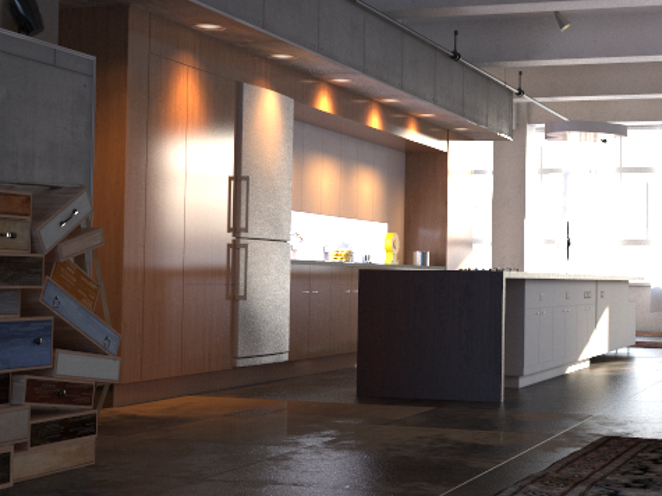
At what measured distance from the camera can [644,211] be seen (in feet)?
72.7

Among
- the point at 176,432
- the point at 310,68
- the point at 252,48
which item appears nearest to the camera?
the point at 176,432

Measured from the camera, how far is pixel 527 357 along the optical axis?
10.1m

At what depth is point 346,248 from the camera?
1406cm

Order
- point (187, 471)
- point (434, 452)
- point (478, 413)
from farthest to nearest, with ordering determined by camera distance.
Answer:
1. point (478, 413)
2. point (434, 452)
3. point (187, 471)

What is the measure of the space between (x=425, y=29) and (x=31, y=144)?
8.76m

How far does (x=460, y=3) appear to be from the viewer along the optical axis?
11592 millimetres

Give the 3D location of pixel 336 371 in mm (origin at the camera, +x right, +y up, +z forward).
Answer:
(60, -1174, 11809)

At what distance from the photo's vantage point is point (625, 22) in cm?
1385

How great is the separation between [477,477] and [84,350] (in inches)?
78.8

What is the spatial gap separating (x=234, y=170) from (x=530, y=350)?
2.85 m

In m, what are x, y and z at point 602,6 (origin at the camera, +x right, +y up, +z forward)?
(2.53, 2.26, 11.34)

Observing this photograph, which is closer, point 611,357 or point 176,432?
point 176,432

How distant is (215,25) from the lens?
910 centimetres

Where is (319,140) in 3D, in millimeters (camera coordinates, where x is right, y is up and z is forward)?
(-109, 1113, 12779)

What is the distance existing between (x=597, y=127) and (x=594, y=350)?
2.99 m

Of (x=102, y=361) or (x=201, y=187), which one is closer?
(x=102, y=361)

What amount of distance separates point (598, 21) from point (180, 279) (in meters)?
6.98

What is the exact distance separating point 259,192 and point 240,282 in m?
0.77

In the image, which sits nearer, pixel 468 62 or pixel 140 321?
pixel 140 321

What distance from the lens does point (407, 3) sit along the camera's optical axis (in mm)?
11802

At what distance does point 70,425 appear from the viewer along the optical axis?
581 cm

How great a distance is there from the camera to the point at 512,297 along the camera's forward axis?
10.1 metres
